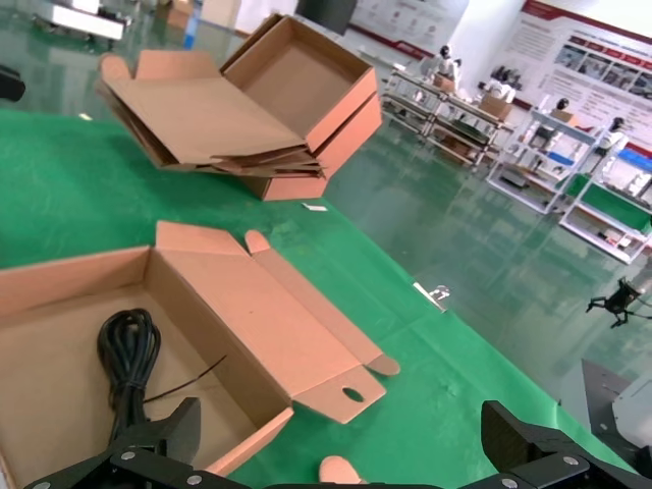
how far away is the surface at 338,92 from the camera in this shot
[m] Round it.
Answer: 0.74 metres
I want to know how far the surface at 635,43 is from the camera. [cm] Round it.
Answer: 427 centimetres
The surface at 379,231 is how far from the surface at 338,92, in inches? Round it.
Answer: 74 inches
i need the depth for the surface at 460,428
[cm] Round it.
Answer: 48 centimetres
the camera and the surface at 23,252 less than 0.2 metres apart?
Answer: no
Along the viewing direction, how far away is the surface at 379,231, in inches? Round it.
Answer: 101 inches
